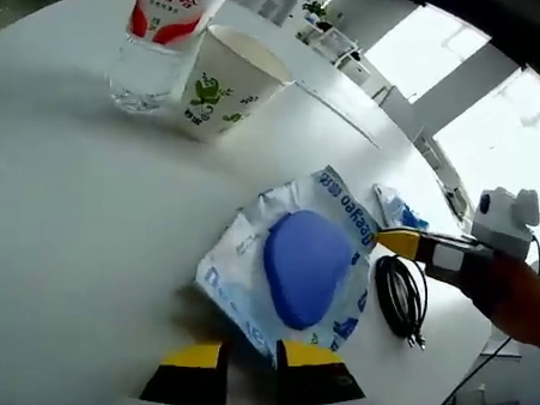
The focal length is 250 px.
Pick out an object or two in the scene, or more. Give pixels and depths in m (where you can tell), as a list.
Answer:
- coiled black cable (401, 300)
- white table (17, 221)
- water bottle (162, 41)
- paper cup (229, 95): 0.158 m

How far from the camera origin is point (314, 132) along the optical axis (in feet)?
1.14

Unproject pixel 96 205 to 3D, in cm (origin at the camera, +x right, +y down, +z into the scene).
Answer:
(-9.4, -0.1, 11.5)

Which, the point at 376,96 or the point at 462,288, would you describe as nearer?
the point at 462,288

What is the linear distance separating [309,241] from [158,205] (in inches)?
4.22

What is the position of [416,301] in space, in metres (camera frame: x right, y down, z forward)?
(0.196, 0.123, 0.276)

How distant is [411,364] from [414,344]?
32 millimetres

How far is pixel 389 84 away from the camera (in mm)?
3189

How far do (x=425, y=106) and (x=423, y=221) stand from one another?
309.8 cm

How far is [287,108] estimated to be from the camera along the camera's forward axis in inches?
13.31

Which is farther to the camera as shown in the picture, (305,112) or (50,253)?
(305,112)

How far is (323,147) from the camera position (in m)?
0.34

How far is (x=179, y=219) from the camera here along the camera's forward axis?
14.4cm

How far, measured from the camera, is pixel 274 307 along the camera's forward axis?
0.14 metres

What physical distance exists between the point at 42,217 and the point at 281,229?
5.83 inches

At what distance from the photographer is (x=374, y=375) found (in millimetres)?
172

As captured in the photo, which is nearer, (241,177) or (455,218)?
(241,177)

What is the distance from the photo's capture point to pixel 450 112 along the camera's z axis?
231.7 centimetres
